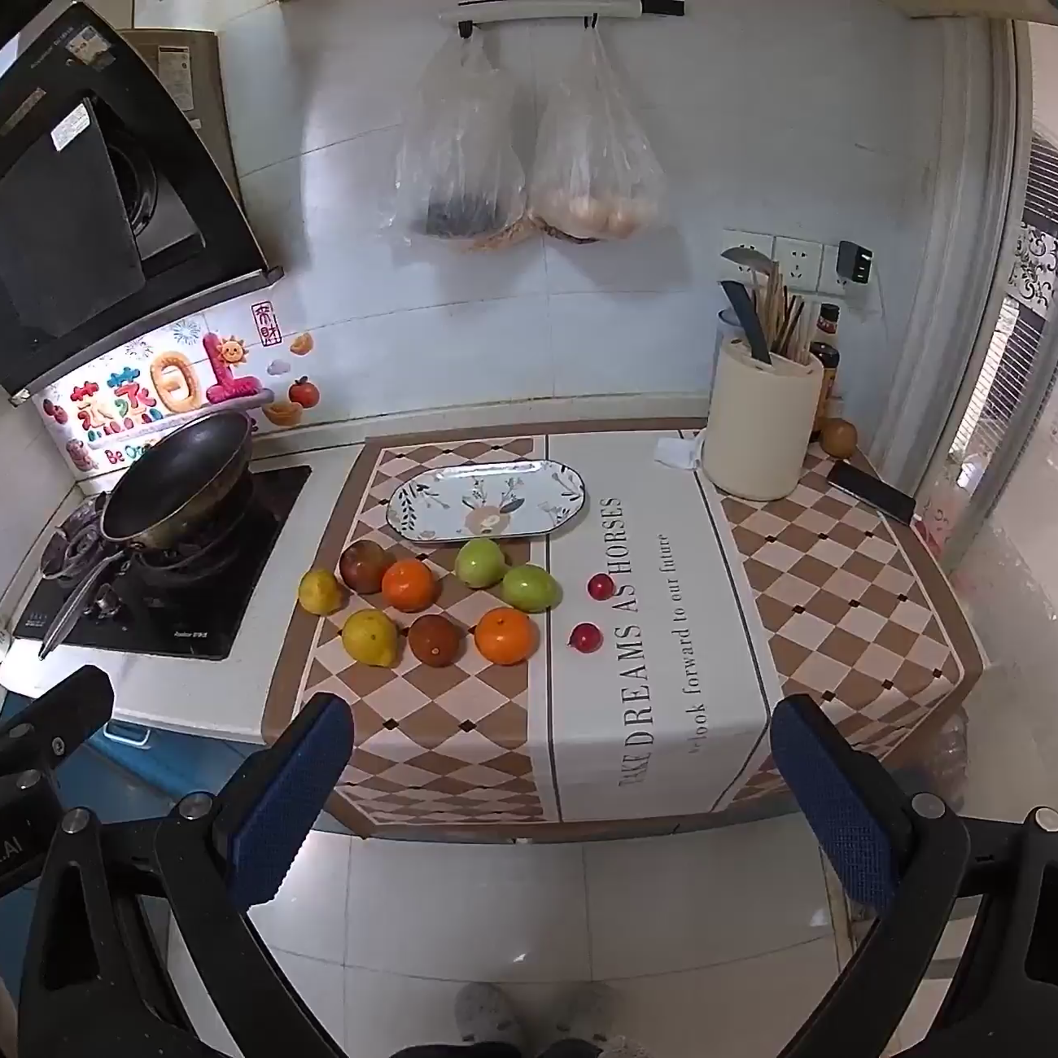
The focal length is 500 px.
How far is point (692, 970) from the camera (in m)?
0.81
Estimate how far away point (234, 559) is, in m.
0.66
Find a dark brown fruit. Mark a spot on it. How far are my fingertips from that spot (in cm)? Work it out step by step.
Where the fingertips would meet: at (565, 692), depth ≈ 12.9 cm
Dark brown fruit: at (435, 640), depth ≈ 50.7 cm
Ahead = object depth - fingertip depth = 50.7 - 12.9 = 37.8 cm
Right of the fingertips ≈ -13.2 cm
Down from the fingertips ≈ 5.4 cm
Total distance = √(ahead² + right² + down²) = √(37.8² + (-13.2)² + 5.4²) = 40.4 cm
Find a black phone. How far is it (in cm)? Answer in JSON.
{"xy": [897, 504], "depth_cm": 66.2}
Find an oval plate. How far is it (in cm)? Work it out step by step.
Position in the image: (531, 497)
Opposite edges: (387, 508), (585, 494)
Size in the image = √((585 - 387)² + (508 - 494)²) = 198 px
Actual size ≈ 28.0 cm
Distance = focal length · actual size / size in the image = 500 · 28.0 / 198 = 70.7 cm
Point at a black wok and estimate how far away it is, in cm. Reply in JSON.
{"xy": [178, 483], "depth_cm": 68.5}
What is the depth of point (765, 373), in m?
0.56
